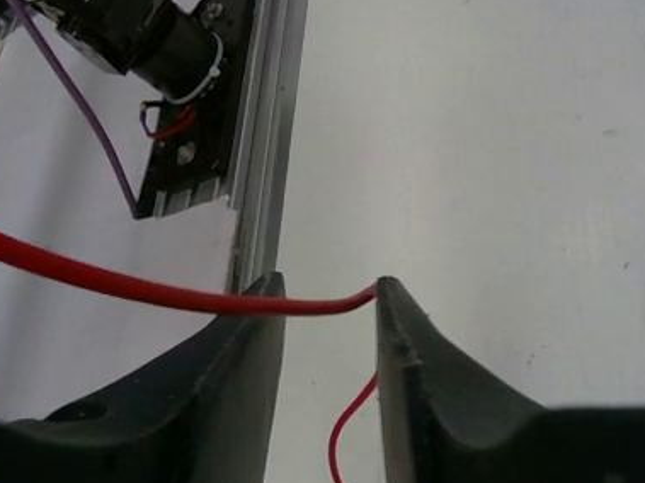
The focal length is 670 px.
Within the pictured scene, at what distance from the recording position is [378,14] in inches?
17.65

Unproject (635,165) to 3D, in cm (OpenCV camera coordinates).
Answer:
(13.9, -3.4, 28.7)

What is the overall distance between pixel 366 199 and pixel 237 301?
26.6cm

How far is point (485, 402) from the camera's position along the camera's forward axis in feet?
0.257

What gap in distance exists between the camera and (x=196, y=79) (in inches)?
20.25

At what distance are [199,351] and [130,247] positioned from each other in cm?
44.4

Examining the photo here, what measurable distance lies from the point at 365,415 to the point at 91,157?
1.397 feet

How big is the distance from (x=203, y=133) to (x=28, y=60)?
48.3 cm

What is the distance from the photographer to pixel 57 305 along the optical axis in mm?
560

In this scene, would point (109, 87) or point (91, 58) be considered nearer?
point (91, 58)

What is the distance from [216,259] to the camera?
0.447 metres

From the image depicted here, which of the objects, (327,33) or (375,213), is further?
(327,33)

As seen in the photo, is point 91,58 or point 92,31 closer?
point 92,31

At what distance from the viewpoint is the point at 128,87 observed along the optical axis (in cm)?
64.7

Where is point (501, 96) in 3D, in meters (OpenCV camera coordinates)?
(0.096, -0.078, 0.352)

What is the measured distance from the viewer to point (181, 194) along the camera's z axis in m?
0.511

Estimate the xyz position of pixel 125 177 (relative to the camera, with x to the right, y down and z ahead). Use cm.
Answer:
(-15.7, -5.1, 54.0)

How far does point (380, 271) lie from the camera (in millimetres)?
355

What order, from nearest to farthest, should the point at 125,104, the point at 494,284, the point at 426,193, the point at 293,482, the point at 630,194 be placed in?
the point at 630,194
the point at 494,284
the point at 293,482
the point at 426,193
the point at 125,104

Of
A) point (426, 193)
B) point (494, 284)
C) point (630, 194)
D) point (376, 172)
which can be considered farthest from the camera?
point (376, 172)

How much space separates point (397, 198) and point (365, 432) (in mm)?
127

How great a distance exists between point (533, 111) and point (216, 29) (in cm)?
32.3

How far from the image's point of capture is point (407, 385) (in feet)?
0.281
